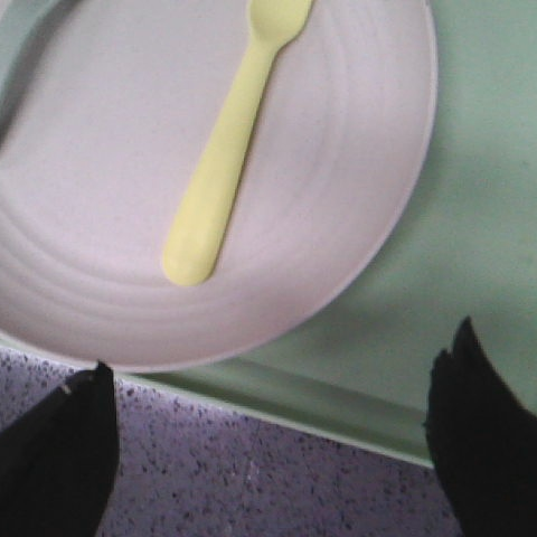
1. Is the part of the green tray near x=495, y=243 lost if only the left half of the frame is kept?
yes
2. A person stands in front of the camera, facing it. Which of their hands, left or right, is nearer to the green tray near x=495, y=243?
left
